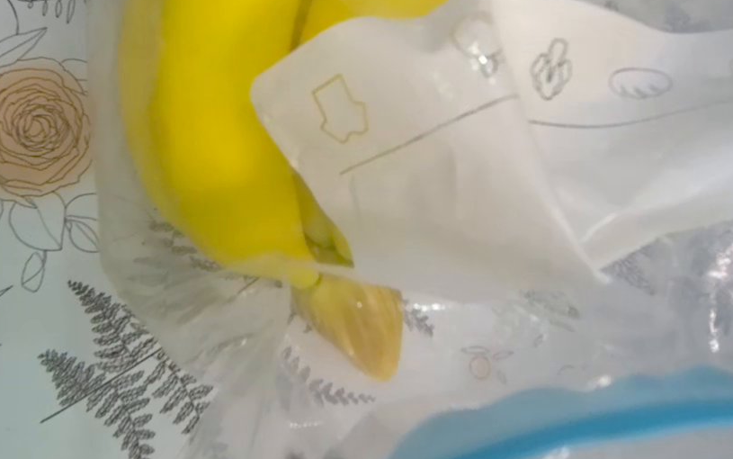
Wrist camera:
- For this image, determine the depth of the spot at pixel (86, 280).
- 172 millimetres
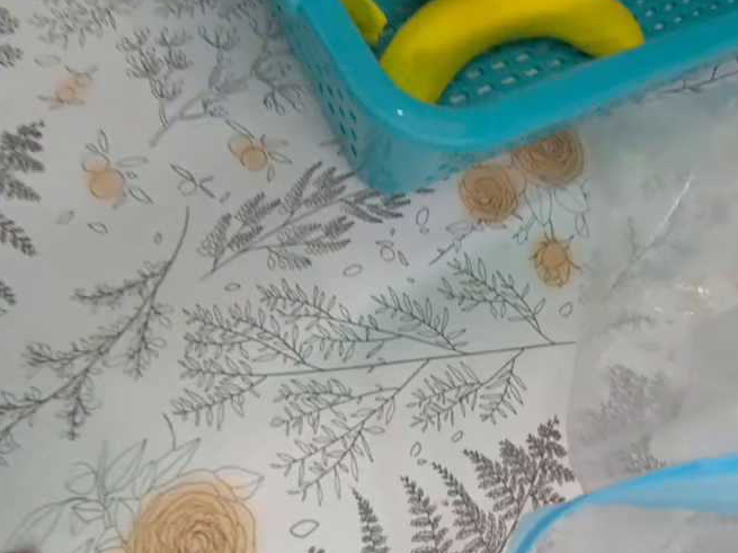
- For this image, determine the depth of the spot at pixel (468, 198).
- 333 millimetres
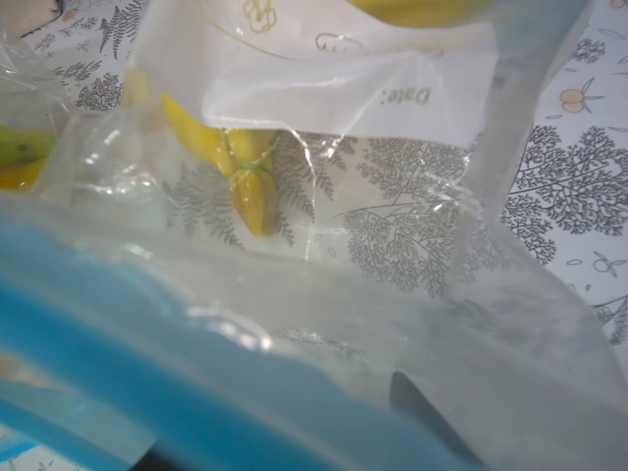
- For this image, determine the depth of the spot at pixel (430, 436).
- 70 millimetres
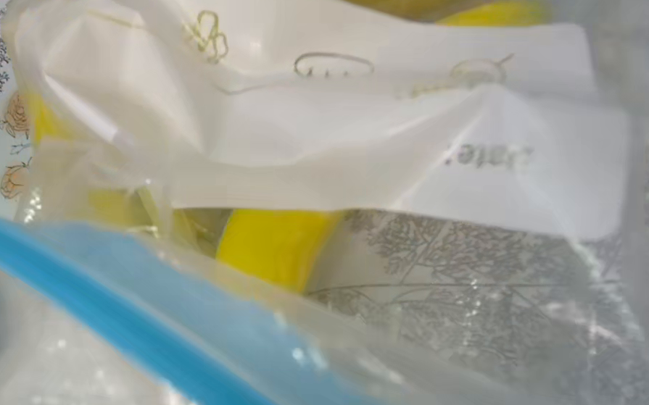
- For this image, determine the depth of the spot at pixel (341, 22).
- 124 millimetres
